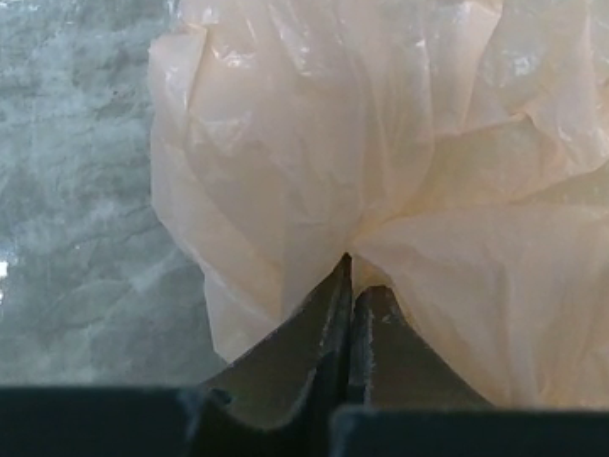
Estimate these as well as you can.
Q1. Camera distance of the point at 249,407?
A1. About 74 millimeters

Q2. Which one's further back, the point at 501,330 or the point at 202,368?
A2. The point at 202,368

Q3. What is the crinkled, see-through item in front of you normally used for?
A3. Carrying or holding things

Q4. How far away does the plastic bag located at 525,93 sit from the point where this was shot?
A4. About 197 millimeters

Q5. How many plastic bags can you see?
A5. I can see one plastic bag.

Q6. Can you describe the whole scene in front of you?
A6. A thin, crumpled, peach-coloured plastic bag lies over a grey, slightly shiny surface and fills most of the right side of my view. The dark tips of my gripper reach up from the bottom edge and meet the bag where its folds gather.

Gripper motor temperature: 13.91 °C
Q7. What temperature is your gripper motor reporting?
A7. My gripper motor is reporting 13.91 °C.

